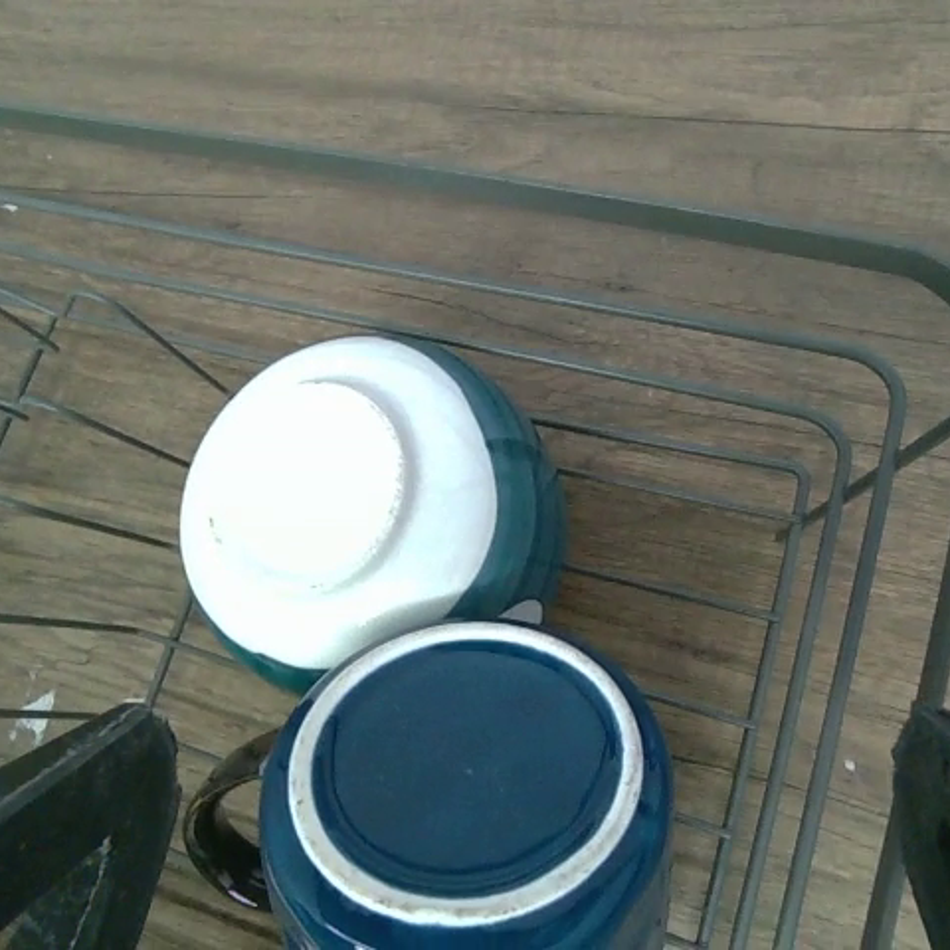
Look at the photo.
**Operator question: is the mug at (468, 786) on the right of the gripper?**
no

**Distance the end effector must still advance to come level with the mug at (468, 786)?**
1.4 inches

